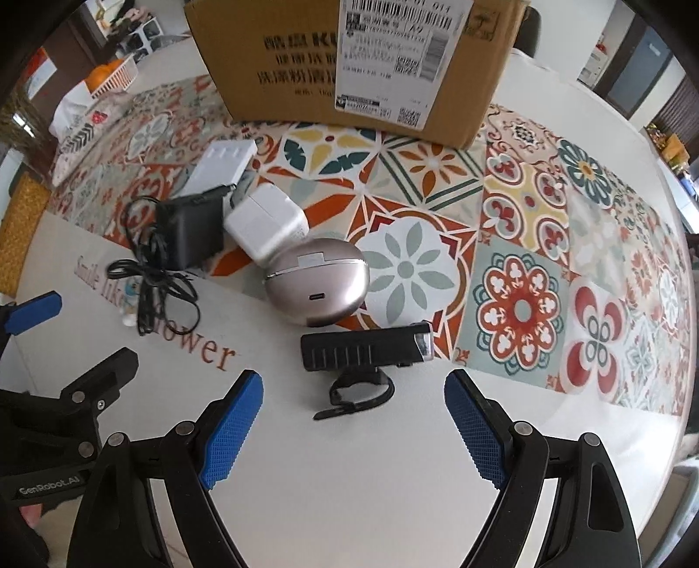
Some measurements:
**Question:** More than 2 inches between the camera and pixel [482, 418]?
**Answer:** yes

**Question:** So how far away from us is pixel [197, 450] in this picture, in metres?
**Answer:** 0.062 metres

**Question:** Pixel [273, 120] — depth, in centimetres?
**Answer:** 21.2 centimetres

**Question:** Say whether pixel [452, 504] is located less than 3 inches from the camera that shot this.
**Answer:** no

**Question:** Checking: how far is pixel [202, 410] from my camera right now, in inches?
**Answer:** 6.4 inches

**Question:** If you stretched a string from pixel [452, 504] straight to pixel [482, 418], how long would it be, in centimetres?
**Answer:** 12.5 centimetres

